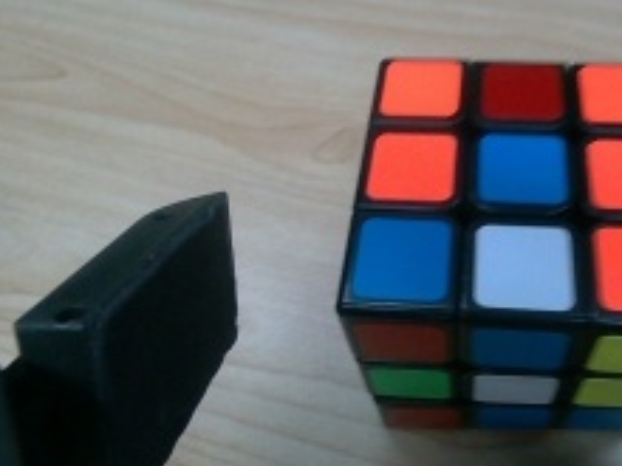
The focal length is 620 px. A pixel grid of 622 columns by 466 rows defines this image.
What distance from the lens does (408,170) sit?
8.7 cm

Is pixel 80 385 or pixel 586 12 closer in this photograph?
pixel 80 385

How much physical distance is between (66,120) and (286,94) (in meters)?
0.07

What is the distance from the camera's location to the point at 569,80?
0.11 meters

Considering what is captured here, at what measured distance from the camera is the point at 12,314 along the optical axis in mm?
173

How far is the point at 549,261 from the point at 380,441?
0.235 ft

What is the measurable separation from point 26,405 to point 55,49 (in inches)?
7.65

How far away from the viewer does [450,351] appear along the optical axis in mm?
98

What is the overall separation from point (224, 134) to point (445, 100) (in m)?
0.10

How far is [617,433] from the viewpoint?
0.12 metres

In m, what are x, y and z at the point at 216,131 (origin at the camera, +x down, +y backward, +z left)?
(-0.032, -0.196, 0.028)

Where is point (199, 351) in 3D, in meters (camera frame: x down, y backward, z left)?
(0.016, -0.089, 0.015)

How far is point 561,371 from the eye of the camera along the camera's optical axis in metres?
0.10

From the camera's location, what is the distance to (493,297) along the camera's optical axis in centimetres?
8.9

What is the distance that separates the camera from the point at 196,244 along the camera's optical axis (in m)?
0.09

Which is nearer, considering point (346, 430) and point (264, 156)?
point (346, 430)

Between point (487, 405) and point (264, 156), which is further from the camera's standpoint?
point (264, 156)
